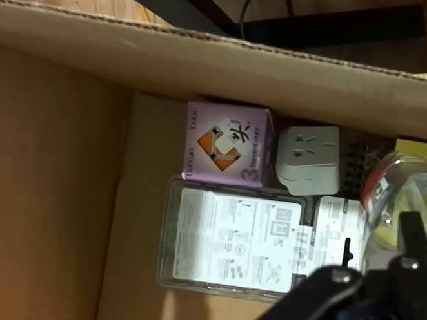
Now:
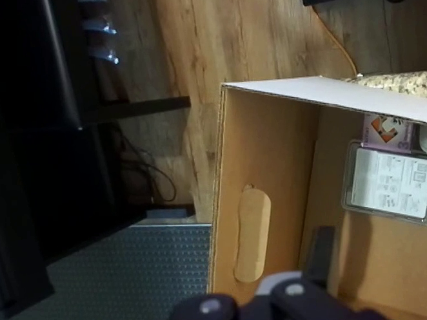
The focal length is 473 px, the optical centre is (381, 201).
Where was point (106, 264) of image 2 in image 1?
out of view
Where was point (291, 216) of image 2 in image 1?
[62, 302]
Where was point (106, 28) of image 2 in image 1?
out of view
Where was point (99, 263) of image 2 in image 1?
out of view
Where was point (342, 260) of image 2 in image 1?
out of view
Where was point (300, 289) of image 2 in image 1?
on the gripper
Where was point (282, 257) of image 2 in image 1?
out of view
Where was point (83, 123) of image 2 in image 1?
out of view
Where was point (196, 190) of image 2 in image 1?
hidden
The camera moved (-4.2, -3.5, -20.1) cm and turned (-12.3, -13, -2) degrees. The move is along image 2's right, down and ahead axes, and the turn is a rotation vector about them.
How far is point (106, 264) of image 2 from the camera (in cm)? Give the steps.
In image 1: out of view, so can't triangulate
Estimated depth ≈ 183.1 cm
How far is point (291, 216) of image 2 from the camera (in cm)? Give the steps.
In image 1: (62, 302)
Lens distortion: small
Corrected for the turn = (62, 302) rotated by (12.3, 13, 2) degrees = (203, 185)
Parallax in x = 203 - 291 = -88 px
Pixels from centre = 203 - 381 = -178 px
Depth = (focal length × move right - pixels from centre × move ahead) / parallax = (473 × (-4.2) - (-178) × (-20.1)) / (-88) = (-1986.6 - 3577.8) / (-88) = -5564.4 / (-88) = 63.2 cm
